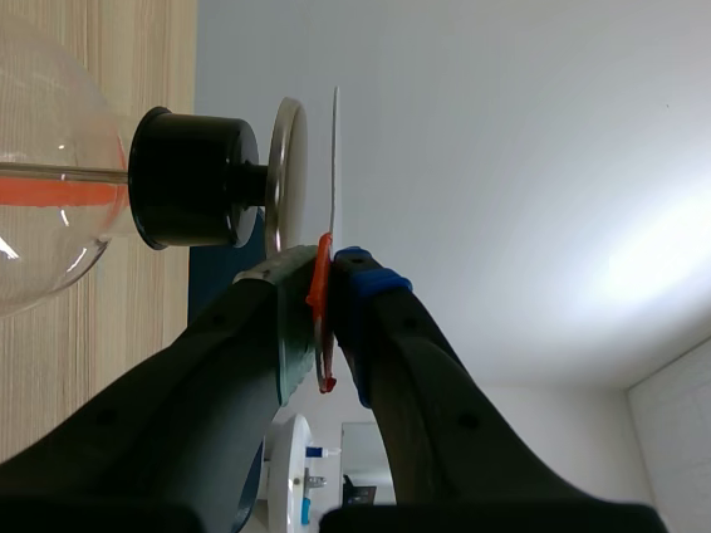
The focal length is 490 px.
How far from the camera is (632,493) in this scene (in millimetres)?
2523

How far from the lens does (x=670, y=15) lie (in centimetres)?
91.6

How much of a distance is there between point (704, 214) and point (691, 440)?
1.39 m

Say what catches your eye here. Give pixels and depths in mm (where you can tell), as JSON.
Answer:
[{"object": "metal plate", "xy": [287, 171]}, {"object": "stopper", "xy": [192, 179], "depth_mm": 124}, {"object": "white disc", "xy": [338, 164]}]

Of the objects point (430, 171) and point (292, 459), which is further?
point (292, 459)

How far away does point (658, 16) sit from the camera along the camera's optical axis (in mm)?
919

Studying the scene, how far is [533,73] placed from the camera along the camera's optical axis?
3.420 ft

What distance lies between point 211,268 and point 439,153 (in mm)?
820

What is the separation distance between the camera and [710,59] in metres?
0.99

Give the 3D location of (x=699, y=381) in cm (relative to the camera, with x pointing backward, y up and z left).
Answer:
(-221.9, -53.8, -160.3)

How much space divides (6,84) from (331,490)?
2.66 meters

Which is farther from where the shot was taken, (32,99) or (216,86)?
(216,86)

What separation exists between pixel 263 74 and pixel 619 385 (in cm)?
261.8

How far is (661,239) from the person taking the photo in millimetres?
1544

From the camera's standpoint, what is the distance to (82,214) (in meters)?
0.13

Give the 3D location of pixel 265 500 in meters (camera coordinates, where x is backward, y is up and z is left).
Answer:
(-2.306, -1.084, 0.414)

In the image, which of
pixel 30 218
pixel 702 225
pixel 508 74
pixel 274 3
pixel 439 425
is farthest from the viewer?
pixel 702 225

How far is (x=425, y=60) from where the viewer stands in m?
1.02
